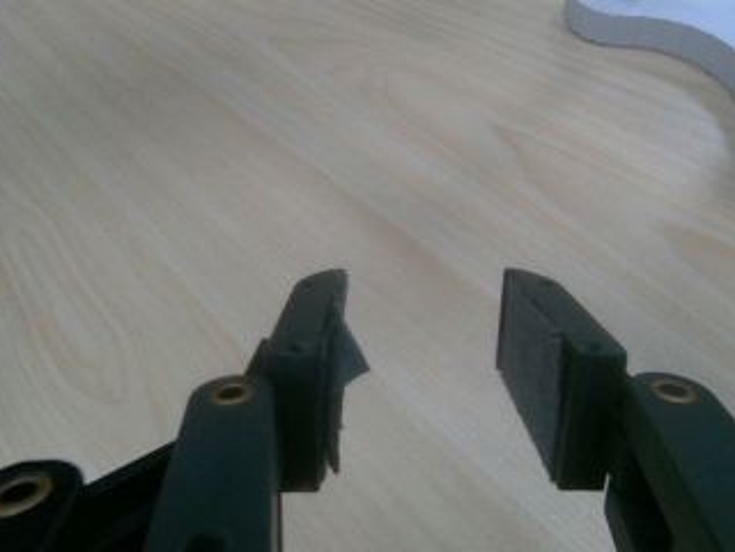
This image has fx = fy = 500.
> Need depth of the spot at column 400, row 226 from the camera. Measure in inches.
8.3
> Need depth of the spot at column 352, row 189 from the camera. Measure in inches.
9.0
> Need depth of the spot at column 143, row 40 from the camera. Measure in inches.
13.1
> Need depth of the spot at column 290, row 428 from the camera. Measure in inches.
2.9
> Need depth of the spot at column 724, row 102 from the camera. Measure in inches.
8.2
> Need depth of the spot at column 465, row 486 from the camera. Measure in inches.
6.1
